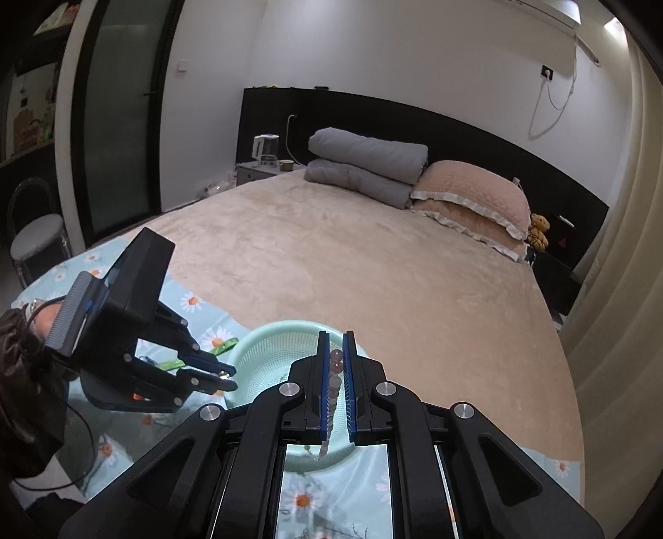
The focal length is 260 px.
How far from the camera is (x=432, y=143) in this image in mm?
1379

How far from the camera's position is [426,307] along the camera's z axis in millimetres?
603

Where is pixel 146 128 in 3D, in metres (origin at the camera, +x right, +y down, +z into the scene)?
(-1.266, -0.976, 1.208)

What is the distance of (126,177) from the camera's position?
125.1 centimetres

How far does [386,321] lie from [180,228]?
26.82 inches

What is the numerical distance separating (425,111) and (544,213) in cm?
100.4

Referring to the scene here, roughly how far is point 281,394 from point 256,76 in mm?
2465

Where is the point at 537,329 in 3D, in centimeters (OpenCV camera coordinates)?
(66.5, 18.7, 60.9)

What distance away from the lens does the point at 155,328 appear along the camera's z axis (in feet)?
0.600

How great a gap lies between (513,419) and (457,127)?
154.1 centimetres

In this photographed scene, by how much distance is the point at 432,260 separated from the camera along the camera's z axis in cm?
82.7

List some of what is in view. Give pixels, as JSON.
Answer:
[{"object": "pink bead necklace", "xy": [335, 361]}]

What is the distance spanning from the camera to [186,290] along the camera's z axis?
1.621 ft

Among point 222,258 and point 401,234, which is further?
point 401,234

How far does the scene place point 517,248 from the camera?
1026 mm

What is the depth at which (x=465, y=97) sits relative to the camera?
118.1 centimetres

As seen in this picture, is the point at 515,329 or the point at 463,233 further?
the point at 463,233

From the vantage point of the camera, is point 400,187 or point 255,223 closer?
point 255,223
